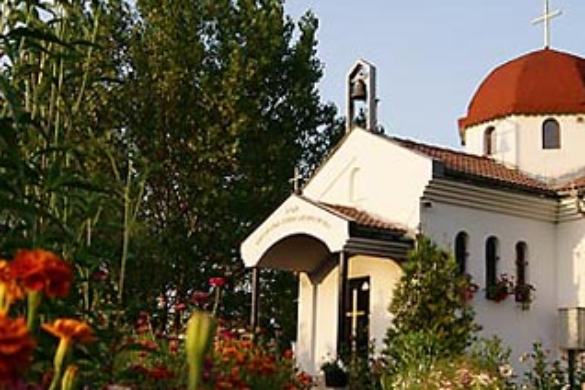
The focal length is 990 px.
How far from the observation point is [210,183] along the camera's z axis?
2359cm

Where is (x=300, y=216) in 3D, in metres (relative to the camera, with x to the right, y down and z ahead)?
(0.13, 0.34, 15.64)

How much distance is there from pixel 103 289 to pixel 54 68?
1586 mm

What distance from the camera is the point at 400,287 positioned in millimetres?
14851

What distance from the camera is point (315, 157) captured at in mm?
26355

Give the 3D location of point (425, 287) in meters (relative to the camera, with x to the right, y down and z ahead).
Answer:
(1.97, 1.37, 14.59)

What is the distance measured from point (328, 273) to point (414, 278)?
121 inches

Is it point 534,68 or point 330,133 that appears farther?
point 330,133

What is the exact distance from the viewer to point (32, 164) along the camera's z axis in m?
4.32

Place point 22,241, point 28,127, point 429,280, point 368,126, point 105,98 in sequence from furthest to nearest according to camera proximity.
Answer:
point 105,98 → point 368,126 → point 429,280 → point 28,127 → point 22,241

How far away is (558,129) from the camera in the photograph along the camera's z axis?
18.0 meters

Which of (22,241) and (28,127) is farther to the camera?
(28,127)

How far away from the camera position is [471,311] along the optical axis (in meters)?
15.0

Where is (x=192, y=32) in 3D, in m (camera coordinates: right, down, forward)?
(-2.47, -4.00, 24.57)

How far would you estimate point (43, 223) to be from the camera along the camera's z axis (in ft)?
12.8

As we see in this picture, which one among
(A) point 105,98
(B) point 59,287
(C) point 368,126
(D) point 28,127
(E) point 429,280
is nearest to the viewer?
(B) point 59,287

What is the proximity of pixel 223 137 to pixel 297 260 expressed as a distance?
7.01m

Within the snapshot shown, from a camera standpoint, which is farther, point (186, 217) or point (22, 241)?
point (186, 217)

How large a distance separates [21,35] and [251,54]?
71.4ft

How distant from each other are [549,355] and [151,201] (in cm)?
1125

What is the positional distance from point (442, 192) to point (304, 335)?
13.4 ft

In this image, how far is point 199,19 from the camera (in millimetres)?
25025

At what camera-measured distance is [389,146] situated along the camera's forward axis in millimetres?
16311
